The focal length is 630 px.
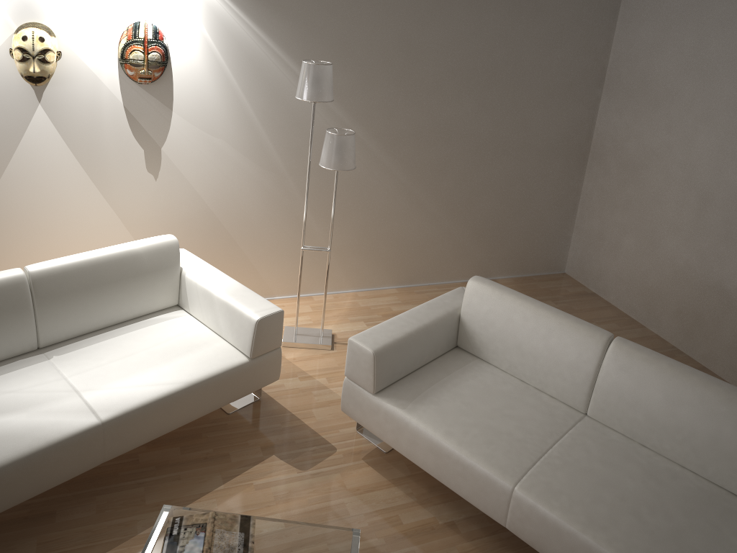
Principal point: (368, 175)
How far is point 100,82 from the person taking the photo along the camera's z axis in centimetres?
345

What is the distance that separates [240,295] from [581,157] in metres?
3.02

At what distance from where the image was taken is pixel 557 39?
14.7 ft

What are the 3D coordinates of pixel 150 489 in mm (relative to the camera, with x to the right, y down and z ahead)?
(-899, 1291, 2595)

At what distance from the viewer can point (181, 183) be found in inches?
149

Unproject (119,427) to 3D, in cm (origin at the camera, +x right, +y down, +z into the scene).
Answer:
(-97, 98, 245)

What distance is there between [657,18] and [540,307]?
97.5 inches

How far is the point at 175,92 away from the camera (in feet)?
11.8

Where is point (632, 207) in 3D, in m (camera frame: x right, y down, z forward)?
(1.90, 0.23, 4.53)

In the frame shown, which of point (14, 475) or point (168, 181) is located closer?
point (14, 475)

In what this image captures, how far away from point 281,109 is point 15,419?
2167 mm

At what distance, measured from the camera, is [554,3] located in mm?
4385

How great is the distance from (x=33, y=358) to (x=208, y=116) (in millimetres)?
1604

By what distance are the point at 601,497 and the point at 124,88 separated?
300cm

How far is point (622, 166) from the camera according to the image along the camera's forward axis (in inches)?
181

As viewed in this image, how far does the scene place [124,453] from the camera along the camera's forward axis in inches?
109

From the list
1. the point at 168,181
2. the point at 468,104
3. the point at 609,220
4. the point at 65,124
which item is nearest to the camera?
the point at 65,124

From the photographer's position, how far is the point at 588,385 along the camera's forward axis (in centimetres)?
271

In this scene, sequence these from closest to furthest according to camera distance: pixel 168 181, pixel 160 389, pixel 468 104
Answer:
1. pixel 160 389
2. pixel 168 181
3. pixel 468 104

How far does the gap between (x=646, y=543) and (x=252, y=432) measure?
5.64ft

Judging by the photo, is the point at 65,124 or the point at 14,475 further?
the point at 65,124

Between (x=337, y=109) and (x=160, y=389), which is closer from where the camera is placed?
(x=160, y=389)

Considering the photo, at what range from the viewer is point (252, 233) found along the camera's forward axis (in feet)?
13.3
